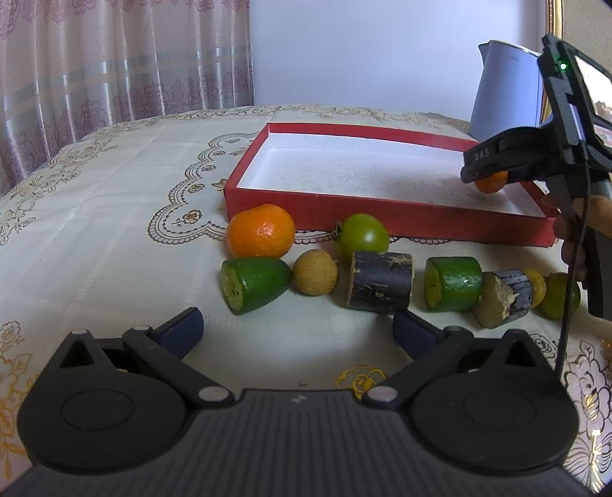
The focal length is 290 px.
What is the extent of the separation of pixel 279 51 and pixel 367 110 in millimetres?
754

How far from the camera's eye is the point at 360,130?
33.9 cm

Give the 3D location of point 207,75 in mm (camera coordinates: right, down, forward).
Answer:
(-403, -711, 977)

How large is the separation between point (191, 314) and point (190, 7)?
115.6 centimetres

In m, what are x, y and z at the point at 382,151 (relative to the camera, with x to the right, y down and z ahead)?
(0.099, -0.125, 0.347)

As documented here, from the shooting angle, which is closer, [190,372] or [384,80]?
[190,372]

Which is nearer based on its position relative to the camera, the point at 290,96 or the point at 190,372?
the point at 190,372

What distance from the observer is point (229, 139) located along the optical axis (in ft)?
1.302

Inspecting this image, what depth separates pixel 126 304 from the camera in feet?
0.507

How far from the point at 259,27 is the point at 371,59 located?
0.520 meters

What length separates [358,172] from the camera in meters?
0.300

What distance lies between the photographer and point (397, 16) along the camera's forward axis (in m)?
0.786

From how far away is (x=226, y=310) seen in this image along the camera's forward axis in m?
0.158

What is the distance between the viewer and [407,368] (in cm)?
7.1

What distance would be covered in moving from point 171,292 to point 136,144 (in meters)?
0.372

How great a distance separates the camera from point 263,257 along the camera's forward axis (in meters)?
0.161

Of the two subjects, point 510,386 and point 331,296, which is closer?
point 510,386

